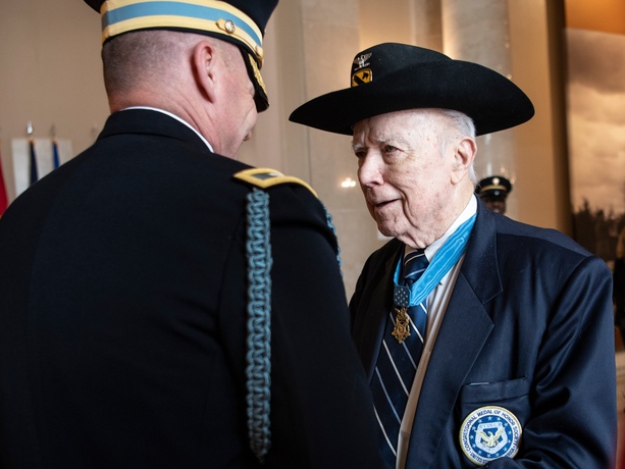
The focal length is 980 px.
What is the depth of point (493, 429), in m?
1.514
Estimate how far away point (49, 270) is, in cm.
116.0
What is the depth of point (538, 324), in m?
1.540
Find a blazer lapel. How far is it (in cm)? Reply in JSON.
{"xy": [455, 347], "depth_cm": 155.6}
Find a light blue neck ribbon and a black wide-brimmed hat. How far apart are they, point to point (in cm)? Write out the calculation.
Light blue neck ribbon: at (438, 263), depth ≈ 169.8 cm
Black wide-brimmed hat: at (415, 91), depth ≈ 165.5 cm
Gap across the image ≈ 29.3 cm
Depth gap = 169.8 - 165.5 = 4.3 cm
Straight-line distance = √(gap across the image² + depth gap²) = √(29.3² + 4.3²) = 29.6 cm
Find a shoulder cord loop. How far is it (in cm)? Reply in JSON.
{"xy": [261, 320], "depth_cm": 112.5}
